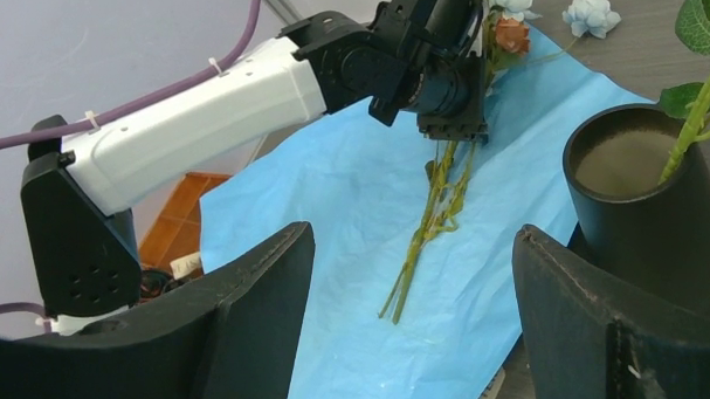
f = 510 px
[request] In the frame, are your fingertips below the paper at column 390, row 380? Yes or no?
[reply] No
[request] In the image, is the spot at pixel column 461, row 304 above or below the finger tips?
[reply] Below
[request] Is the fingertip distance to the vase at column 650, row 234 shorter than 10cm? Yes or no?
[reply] No
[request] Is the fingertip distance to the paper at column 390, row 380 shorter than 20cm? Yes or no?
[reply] No
